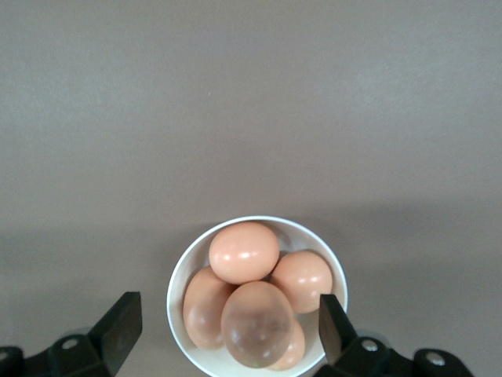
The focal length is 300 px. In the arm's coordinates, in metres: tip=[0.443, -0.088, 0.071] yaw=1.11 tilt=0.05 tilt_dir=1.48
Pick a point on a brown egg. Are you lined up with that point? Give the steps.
Brown egg: pixel (208, 294)
Going straight down, the gripper lands at: (233, 286)
Offset right in the image ≈ -0.016 m
Offset up in the image ≈ -0.009 m
Image right, in the arm's axes = (cos(yaw), sin(yaw)) = (cos(1.11), sin(1.11)) = (0.445, 0.896)
Image up, in the arm's axes = (-sin(yaw), cos(yaw)) = (-0.896, 0.445)
Move = offset right · image right + offset up · image up = -0.016 · (0.445, 0.896) + (-0.009) · (-0.896, 0.445) = (0.001, -0.018) m
Target = tip + move = (0.443, -0.088) + (0.001, -0.018) = (0.444, -0.106) m
Distance to move = √(0.001² + (-0.018)²) = 0.018 m
Lined up (within 0.02 m)? 0.018 < 0.02, so yes
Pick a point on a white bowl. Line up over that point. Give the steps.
White bowl: pixel (216, 363)
Going straight down, the gripper lands at: (233, 286)
Offset right in the image ≈ -0.012 m
Offset up in the image ≈ -0.059 m
Image right, in the arm's axes = (cos(yaw), sin(yaw)) = (cos(1.11), sin(1.11)) = (0.445, 0.896)
Image up, in the arm's axes = (-sin(yaw), cos(yaw)) = (-0.896, 0.445)
Move = offset right · image right + offset up · image up = -0.012 · (0.445, 0.896) + (-0.059) · (-0.896, 0.445) = (0.048, -0.037) m
Target = tip + move = (0.443, -0.088) + (0.048, -0.037) = (0.491, -0.125) m
Distance to move = √(0.048² + (-0.037)²) = 0.061 m
Lined up before the move (within 0.02 m)? 0.061 ≥ 0.02, so no
